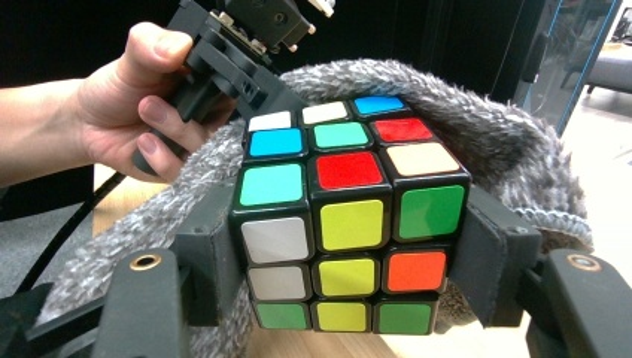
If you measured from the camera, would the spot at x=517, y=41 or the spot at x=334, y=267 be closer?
the spot at x=334, y=267
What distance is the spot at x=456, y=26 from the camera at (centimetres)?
~130.8 cm
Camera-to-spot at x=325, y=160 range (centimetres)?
~8.6 cm
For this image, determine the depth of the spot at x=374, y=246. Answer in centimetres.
~8.5 cm
